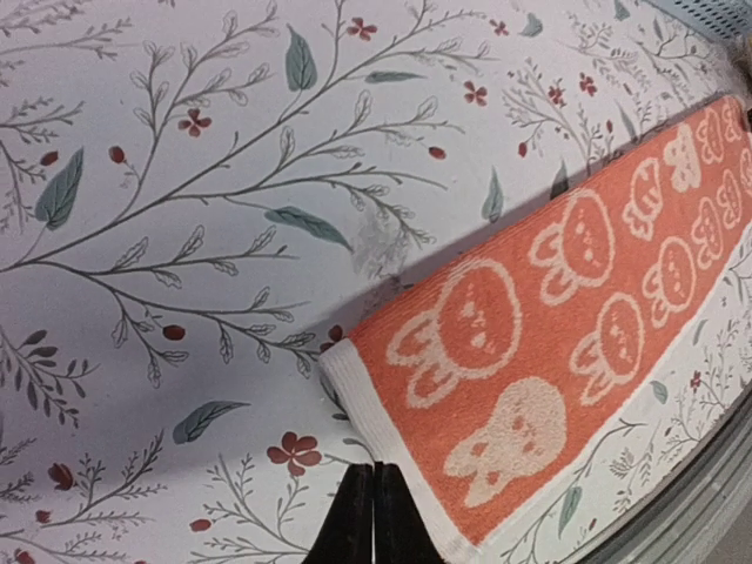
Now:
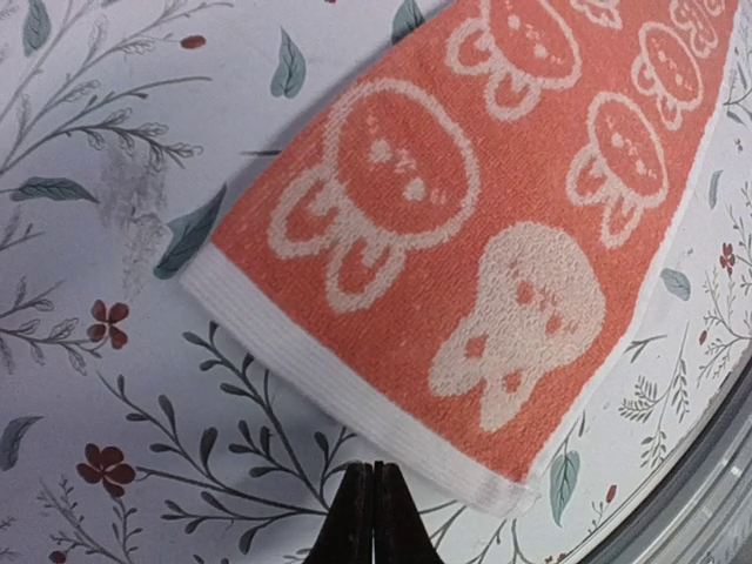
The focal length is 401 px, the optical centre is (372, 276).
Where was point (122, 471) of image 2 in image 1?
[311, 456]
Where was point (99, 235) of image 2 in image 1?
[349, 277]
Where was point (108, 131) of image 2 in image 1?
[369, 198]
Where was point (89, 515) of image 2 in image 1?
[260, 489]
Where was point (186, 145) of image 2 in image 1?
[425, 233]
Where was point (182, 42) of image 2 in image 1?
[430, 149]
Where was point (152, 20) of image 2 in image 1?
[408, 117]
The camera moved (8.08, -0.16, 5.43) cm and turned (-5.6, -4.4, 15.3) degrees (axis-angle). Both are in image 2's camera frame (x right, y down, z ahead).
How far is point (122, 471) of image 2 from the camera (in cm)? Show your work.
Same point in image 1: (311, 456)
Lens distortion: too large to triangulate
Depth ~ 9.6 cm
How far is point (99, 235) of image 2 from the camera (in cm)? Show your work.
Same point in image 1: (349, 277)
Lens distortion: too large to triangulate
Depth ~ 9.8 cm
